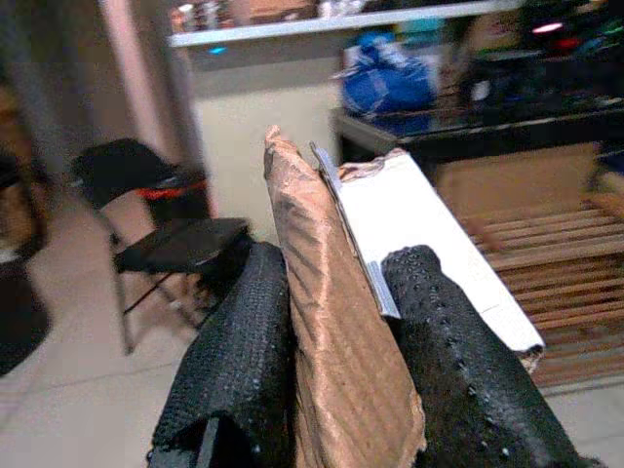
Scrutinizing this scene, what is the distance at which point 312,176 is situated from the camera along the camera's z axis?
0.105 meters

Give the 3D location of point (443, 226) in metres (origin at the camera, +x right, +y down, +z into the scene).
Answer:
(0.044, -0.001, 0.133)

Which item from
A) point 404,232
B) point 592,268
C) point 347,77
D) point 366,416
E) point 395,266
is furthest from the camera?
point 347,77

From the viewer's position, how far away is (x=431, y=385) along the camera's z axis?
0.062 m

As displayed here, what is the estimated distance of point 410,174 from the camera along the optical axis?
6.23 inches

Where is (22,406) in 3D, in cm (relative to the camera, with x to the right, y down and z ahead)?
(-81.9, 50.0, 111.2)

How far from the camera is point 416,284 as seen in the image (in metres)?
0.074

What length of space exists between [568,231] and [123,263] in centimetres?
114.5

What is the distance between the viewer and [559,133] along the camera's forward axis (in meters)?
0.955

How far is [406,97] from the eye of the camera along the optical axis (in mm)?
1185

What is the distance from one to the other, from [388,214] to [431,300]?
2.42 inches

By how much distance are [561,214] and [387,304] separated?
1040 mm

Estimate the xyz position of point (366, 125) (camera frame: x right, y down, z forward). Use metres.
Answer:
(0.153, -0.294, 1.103)

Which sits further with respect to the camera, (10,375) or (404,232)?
(10,375)

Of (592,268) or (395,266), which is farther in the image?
(592,268)

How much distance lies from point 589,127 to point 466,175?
0.321 m

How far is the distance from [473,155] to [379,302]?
38.28 inches

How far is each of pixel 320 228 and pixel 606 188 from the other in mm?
1294

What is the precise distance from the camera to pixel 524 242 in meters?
0.848

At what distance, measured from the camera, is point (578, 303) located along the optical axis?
3.127 ft

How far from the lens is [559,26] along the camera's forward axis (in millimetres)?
1151

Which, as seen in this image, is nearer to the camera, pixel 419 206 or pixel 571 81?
pixel 419 206

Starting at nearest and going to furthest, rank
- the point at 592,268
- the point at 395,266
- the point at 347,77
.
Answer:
the point at 395,266 < the point at 592,268 < the point at 347,77
